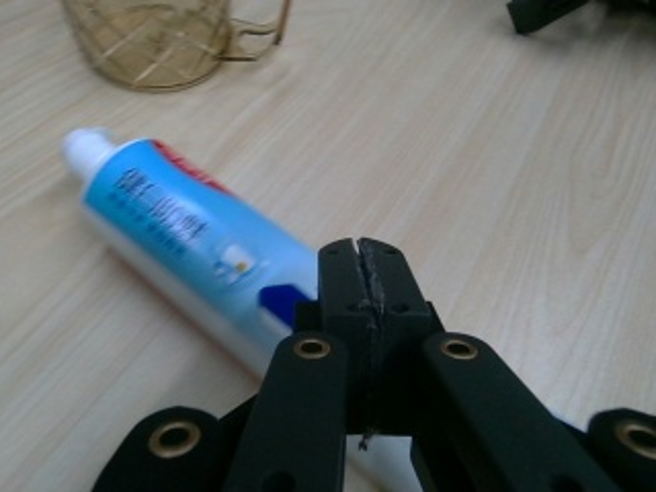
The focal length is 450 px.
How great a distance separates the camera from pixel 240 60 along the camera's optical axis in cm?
21.3

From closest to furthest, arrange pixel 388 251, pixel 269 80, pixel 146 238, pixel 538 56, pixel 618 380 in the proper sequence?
pixel 388 251 → pixel 146 238 → pixel 618 380 → pixel 269 80 → pixel 538 56

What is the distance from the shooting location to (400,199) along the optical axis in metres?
0.195

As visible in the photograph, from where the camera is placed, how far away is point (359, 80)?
0.233m

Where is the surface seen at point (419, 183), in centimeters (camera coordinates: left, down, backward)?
(-4.1, -2.8, -20.2)

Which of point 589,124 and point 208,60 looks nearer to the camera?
point 208,60

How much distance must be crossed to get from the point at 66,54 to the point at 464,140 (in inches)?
7.75

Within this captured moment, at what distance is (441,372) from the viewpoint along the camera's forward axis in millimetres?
66

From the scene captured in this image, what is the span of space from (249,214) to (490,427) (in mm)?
100

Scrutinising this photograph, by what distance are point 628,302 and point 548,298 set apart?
0.119ft

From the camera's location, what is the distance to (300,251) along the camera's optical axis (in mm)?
136

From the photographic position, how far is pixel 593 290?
0.614 feet

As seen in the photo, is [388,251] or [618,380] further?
[618,380]

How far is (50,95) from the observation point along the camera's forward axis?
0.634 feet

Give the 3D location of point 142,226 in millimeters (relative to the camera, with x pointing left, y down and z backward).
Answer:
(56, -6, -133)

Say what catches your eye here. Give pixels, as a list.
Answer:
- clear amber cup [156, 39]

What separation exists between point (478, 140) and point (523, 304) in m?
0.089

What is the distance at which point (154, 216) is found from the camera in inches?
5.22
